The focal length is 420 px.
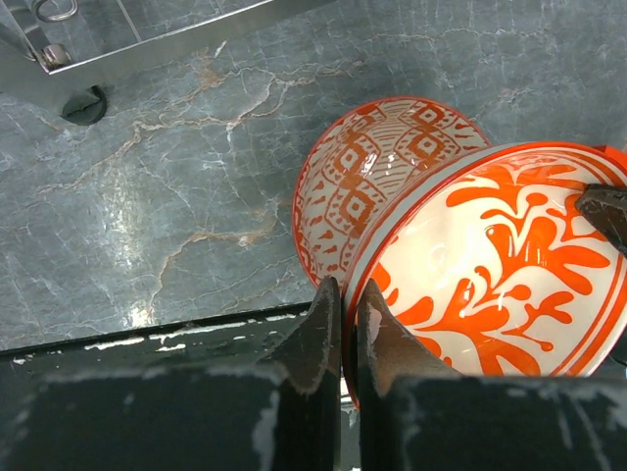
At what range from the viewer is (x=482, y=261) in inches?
6.85

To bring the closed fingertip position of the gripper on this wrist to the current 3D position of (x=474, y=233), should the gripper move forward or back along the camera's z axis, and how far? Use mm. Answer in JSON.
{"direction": "forward", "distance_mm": 20}

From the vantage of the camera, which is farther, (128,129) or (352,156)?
(128,129)

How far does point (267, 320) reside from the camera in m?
0.262

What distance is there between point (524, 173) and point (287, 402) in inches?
5.28

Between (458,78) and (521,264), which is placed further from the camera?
(458,78)

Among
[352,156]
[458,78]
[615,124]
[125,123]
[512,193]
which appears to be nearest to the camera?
[512,193]

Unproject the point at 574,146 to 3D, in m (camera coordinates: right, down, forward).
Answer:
(0.075, -0.026, 0.114)

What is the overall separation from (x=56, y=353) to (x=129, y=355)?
0.119 ft

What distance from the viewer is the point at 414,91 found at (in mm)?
262

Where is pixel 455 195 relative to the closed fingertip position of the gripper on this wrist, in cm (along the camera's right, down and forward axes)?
(4.0, -3.4, 0.7)

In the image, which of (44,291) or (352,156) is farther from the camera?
(44,291)

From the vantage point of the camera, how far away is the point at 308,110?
25.2cm

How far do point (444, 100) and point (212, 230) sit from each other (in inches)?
6.53

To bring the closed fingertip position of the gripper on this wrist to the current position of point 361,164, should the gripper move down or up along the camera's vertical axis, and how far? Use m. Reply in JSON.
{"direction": "up", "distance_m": 0.048}

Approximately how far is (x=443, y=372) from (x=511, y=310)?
0.403 ft

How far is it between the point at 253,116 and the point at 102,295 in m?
0.130

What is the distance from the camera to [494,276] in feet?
0.576

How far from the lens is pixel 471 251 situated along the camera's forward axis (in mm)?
172

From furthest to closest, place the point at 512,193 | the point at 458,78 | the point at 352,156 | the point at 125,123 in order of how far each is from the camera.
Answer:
1. the point at 458,78
2. the point at 125,123
3. the point at 352,156
4. the point at 512,193

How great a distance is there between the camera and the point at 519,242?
16.7 centimetres

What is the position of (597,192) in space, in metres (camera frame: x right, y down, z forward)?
(0.094, -0.014, 0.131)

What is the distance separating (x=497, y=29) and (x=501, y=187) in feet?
0.561

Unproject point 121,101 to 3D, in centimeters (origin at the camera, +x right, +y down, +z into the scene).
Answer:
(-10.1, -7.1, 23.4)

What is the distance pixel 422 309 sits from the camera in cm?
17.6

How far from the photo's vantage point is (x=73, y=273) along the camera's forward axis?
0.240 meters

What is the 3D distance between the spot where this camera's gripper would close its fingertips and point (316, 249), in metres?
0.034
